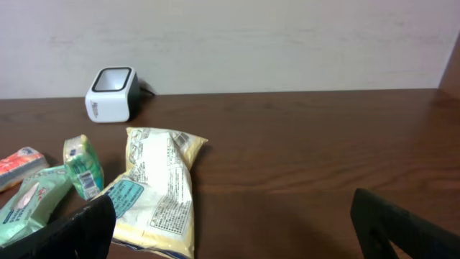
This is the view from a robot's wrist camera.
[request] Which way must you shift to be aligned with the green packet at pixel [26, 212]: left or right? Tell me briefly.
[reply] That's left.
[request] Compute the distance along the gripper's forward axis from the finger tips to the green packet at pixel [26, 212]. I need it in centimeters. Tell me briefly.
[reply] Roughly 12.6 centimeters ahead of the tips.
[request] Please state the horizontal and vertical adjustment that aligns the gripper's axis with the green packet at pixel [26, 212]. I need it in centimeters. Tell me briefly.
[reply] Shift 23.0 centimeters to the left and 12.5 centimeters down.
